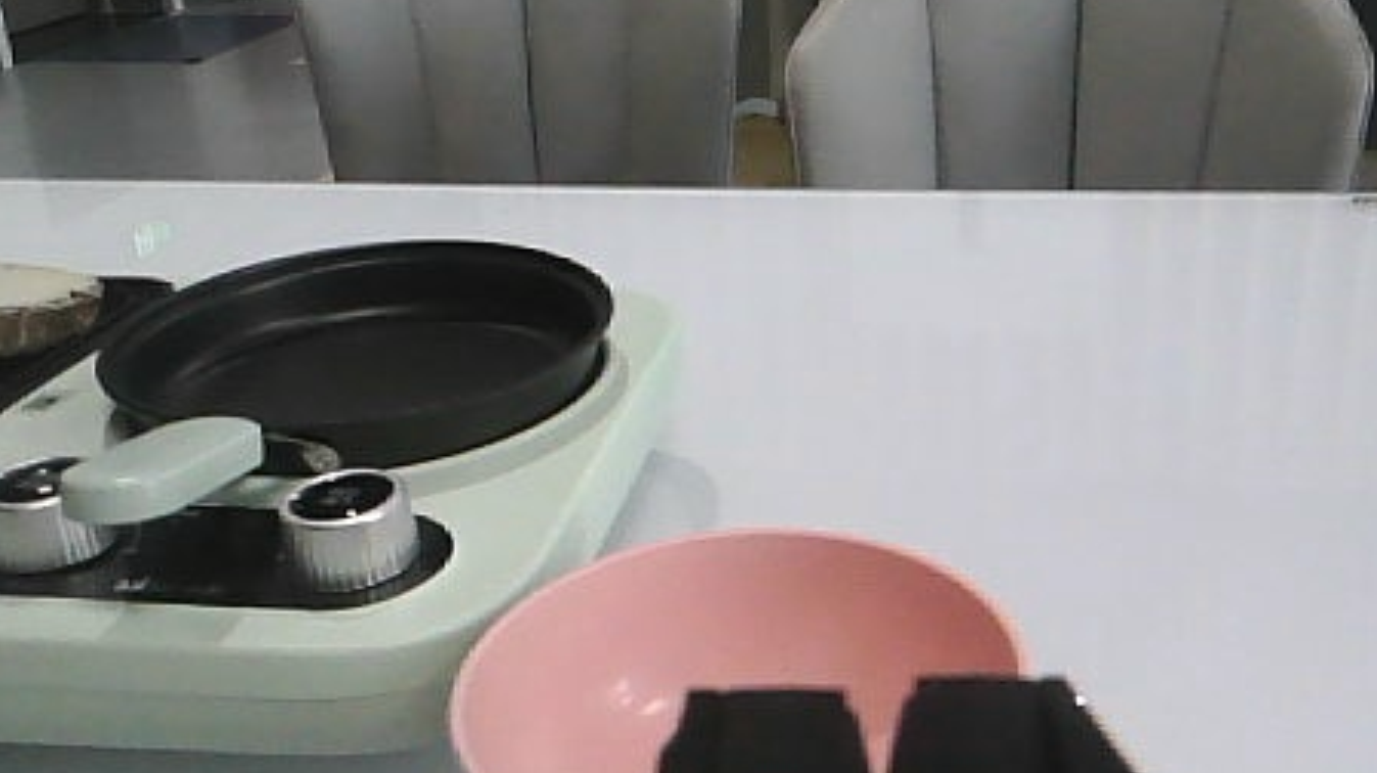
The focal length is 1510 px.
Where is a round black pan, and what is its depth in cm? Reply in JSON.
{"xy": [400, 351], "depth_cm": 54.7}
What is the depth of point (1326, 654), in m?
0.454
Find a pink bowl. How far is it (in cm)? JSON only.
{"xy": [568, 694], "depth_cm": 37.6}
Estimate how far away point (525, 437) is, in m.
0.463
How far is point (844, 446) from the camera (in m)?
0.591
